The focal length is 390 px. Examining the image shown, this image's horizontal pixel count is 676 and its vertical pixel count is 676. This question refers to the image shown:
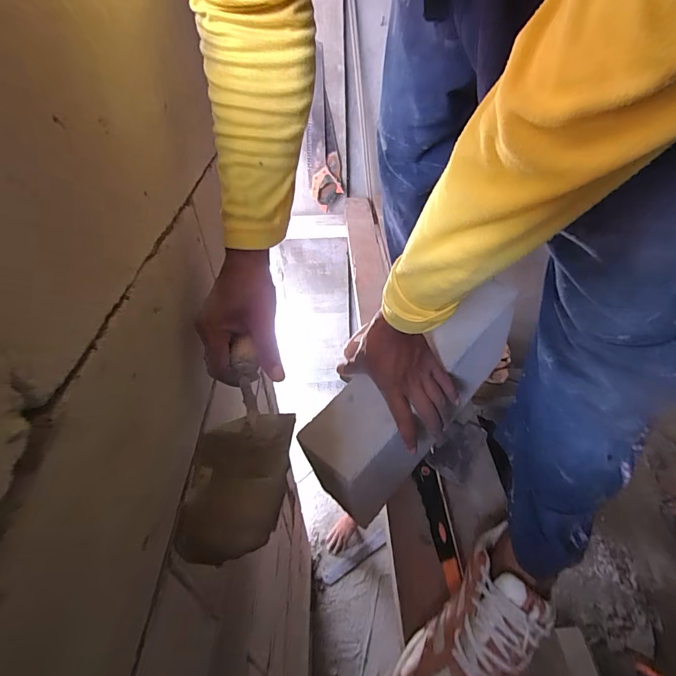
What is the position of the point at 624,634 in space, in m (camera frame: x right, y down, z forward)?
(1.041, 1.064, 1.418)

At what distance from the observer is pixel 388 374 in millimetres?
502

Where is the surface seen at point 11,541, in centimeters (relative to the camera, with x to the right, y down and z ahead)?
(-15.5, 9.6, 20.3)

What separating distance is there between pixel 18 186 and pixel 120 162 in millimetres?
109

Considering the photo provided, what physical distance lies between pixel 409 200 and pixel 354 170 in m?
1.108

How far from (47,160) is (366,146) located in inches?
54.18

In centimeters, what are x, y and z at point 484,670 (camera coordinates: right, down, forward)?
(15.0, 33.3, 40.7)

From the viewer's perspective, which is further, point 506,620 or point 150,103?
point 506,620

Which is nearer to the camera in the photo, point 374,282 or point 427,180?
point 427,180

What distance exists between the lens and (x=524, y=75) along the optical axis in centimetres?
19.3

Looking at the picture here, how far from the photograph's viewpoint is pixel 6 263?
7.84 inches

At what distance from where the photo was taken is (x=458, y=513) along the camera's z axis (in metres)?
0.623

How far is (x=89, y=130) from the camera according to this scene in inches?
10.39

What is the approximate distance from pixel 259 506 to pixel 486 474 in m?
0.475

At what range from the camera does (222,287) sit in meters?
0.406

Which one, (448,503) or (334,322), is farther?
(334,322)

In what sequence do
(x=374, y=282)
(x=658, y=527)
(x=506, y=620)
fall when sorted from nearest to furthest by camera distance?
(x=506, y=620) → (x=374, y=282) → (x=658, y=527)

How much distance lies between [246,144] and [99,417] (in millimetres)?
262

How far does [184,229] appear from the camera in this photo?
425 mm

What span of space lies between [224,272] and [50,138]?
0.640 ft

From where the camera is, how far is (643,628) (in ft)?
4.739

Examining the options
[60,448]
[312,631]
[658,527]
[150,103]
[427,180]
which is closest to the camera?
[60,448]

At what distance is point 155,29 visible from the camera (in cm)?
35.3
